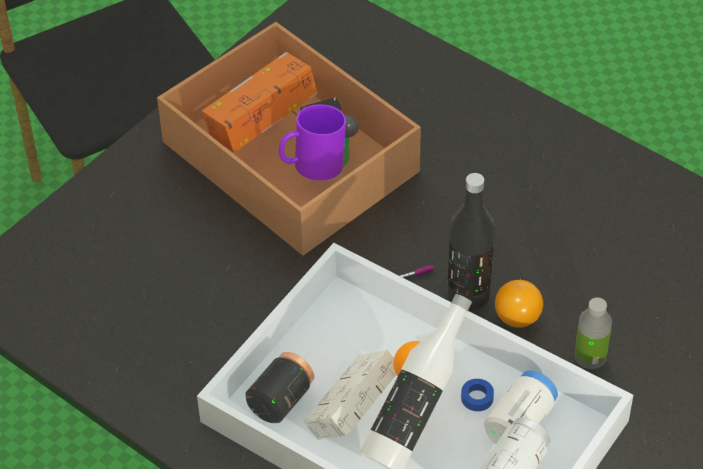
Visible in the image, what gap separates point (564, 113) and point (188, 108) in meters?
0.729

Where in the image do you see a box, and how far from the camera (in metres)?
(260, 102), 3.306 metres

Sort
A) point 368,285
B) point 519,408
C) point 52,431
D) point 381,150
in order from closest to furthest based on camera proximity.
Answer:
point 519,408
point 368,285
point 381,150
point 52,431

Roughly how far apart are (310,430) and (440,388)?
247 millimetres

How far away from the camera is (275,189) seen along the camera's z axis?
3203 mm

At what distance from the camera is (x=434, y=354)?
2.875 m

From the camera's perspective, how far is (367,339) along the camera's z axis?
123.08 inches

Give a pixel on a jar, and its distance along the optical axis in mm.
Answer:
[522,403], 2940 mm

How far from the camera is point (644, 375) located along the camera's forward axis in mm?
3071

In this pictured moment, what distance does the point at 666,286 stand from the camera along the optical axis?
319.9 cm

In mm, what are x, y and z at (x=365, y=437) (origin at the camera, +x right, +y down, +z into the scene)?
(23, 339, 2992)

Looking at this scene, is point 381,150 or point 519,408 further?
point 381,150

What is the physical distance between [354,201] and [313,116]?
0.177 m

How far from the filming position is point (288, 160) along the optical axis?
10.766 ft

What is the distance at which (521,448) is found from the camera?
283.1cm

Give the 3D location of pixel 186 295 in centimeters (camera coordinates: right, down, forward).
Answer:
(-29.5, 10.9, 320.0)

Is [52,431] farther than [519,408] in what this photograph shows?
Yes

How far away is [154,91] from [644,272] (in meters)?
1.448

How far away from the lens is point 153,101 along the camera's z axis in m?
4.178
